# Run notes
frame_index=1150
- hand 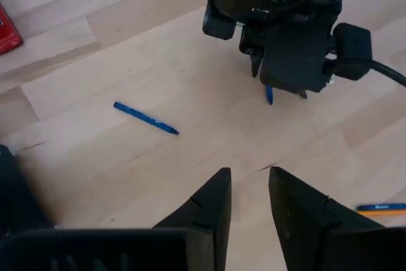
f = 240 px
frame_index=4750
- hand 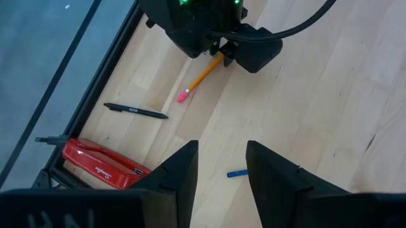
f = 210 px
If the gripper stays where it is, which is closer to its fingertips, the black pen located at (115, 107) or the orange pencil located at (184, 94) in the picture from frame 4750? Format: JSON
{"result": "orange pencil"}
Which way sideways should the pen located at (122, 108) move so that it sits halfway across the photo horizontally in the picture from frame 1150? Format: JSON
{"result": "right"}
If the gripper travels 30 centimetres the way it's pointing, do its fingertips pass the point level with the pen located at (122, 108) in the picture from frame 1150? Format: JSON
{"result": true}
